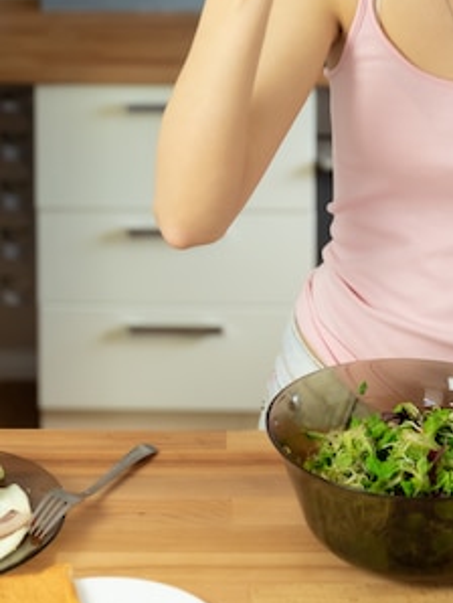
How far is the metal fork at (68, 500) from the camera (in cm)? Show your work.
Edge pixels: (29, 537), (148, 444)
Actual size ≈ 11.6 cm
Size in the image = √((148 - 29)² + (537 - 444)²) = 151 px
Focal length ≈ 1700 px
Depth = focal length × actual size / size in the image = 1700 × 11.6 / 151 = 130.6 cm
